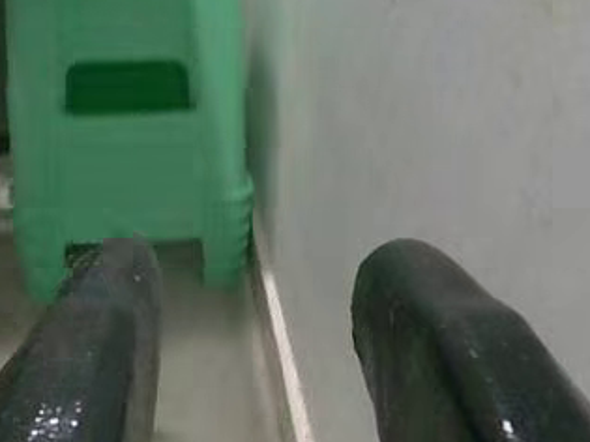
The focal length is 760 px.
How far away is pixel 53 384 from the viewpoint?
0.06 m

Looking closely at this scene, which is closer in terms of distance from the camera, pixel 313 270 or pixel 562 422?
pixel 562 422

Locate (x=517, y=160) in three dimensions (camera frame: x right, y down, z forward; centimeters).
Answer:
(11.3, -3.2, 40.8)

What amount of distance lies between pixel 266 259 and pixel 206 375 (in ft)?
0.56

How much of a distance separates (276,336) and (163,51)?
370 millimetres

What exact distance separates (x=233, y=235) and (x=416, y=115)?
54.6cm

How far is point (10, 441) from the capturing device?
5.8cm

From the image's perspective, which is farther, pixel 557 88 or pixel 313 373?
pixel 313 373

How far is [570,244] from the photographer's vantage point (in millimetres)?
366

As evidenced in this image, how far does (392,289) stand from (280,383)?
33.22 inches

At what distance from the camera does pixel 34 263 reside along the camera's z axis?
1017mm

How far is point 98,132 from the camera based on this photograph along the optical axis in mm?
933

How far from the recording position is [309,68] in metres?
0.81

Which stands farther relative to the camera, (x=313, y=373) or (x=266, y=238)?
(x=266, y=238)

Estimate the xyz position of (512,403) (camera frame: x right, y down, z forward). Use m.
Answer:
(0.019, 0.016, 0.068)

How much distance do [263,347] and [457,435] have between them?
0.94m

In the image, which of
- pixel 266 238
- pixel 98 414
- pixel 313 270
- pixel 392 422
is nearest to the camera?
pixel 98 414

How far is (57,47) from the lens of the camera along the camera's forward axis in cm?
85.3

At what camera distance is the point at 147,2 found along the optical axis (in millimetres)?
850

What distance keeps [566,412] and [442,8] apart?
0.45 meters

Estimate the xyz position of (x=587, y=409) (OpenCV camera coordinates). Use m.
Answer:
(0.025, 0.017, 0.070)

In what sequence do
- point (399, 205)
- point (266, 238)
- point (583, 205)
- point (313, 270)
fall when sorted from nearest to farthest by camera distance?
point (583, 205)
point (399, 205)
point (313, 270)
point (266, 238)

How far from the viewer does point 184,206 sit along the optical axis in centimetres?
102.1
